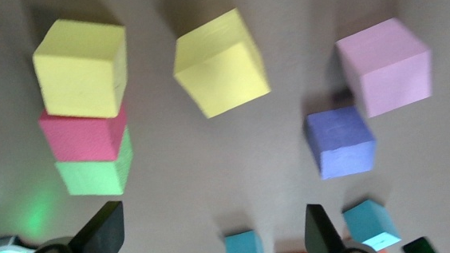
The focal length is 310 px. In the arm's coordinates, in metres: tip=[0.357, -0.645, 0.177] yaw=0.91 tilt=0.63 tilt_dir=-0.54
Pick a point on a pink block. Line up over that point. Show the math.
Pink block: at (385, 61)
Where the gripper would land: (206, 79)
Gap right in the picture ≈ 0.159 m
Gap up in the picture ≈ 0.001 m
Picture right, in the arm's axes = (cos(yaw), sin(yaw)) = (cos(0.91), sin(0.91)) = (0.614, 0.790)
Picture up, in the arm's axes = (-sin(yaw), cos(yaw)) = (-0.790, 0.614)
Move = gap right * picture right + gap up * picture up = 0.159 * (0.614, 0.790) + 0.001 * (-0.790, 0.614) = (0.097, 0.126) m
Goal = tip + move = (0.357, -0.645) + (0.097, 0.126) = (0.454, -0.519) m
Length of the move = sqrt(0.097^2 + 0.126^2) = 0.159 m
Lined up to begin with (within 0.02 m)? 0.159 >= 0.02, so no
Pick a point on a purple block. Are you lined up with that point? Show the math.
Purple block: at (341, 140)
Where the gripper would land: (206, 79)
Gap right in the picture ≈ 0.144 m
Gap up in the picture ≈ -0.110 m
Picture right, in the arm's axes = (cos(yaw), sin(yaw)) = (cos(0.91), sin(0.91)) = (0.614, 0.790)
Picture up, in the arm's axes = (-sin(yaw), cos(yaw)) = (-0.790, 0.614)
Move = gap right * picture right + gap up * picture up = 0.144 * (0.614, 0.790) + (-0.110) * (-0.790, 0.614) = (0.175, 0.046) m
Goal = tip + move = (0.357, -0.645) + (0.175, 0.046) = (0.532, -0.599) m
Length of the move = sqrt(0.175^2 + 0.046^2) = 0.181 m
Lined up (within 0.02 m)? 0.181 >= 0.02, so no
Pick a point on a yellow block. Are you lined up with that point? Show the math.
Yellow block: at (219, 67)
Where the gripper would land: (206, 79)
Gap right in the picture ≈ 0.012 m
Gap up in the picture ≈ 0.011 m
Picture right, in the arm's axes = (cos(yaw), sin(yaw)) = (cos(0.91), sin(0.91)) = (0.614, 0.790)
Picture up, in the arm's axes = (-sin(yaw), cos(yaw)) = (-0.790, 0.614)
Move = gap right * picture right + gap up * picture up = 0.012 * (0.614, 0.790) + 0.011 * (-0.790, 0.614) = (-0.001, 0.016) m
Goal = tip + move = (0.357, -0.645) + (-0.001, 0.016) = (0.356, -0.629) m
Length of the move = sqrt((-0.001)^2 + 0.016^2) = 0.016 m
Lined up (within 0.02 m)? 0.016 < 0.02, so yes
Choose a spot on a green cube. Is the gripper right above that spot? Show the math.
Green cube: at (85, 178)
Where the gripper would land: (206, 79)
Gap right in the picture ≈ -0.138 m
Gap up in the picture ≈ -0.120 m
Picture right, in the arm's axes = (cos(yaw), sin(yaw)) = (cos(0.91), sin(0.91)) = (0.614, 0.790)
Picture up, in the arm's axes = (-sin(yaw), cos(yaw)) = (-0.790, 0.614)
Move = gap right * picture right + gap up * picture up = -0.138 * (0.614, 0.790) + (-0.120) * (-0.790, 0.614) = (0.010, -0.183) m
Goal = tip + move = (0.357, -0.645) + (0.010, -0.183) = (0.367, -0.828) m
Length of the move = sqrt(0.010^2 + (-0.183)^2) = 0.183 m
Lined up (within 0.02 m)? 0.183 >= 0.02, so no
